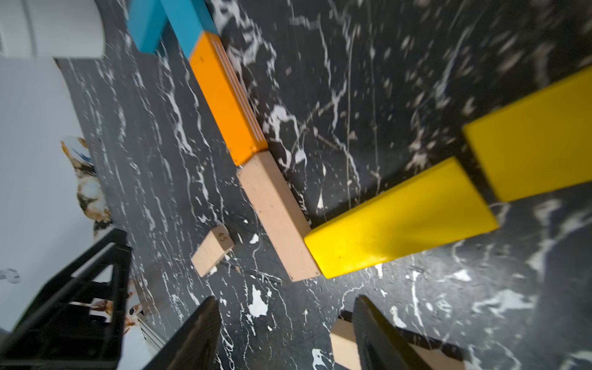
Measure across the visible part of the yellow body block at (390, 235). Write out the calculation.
Actual span ≈ 8.8 cm
Edge pixels: (321, 271), (477, 191)
Span in pixels = sqrt((477 - 321)^2 + (271 - 191)^2) = 175 px
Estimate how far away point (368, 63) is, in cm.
10.3
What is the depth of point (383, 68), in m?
0.10
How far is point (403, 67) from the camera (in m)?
0.10
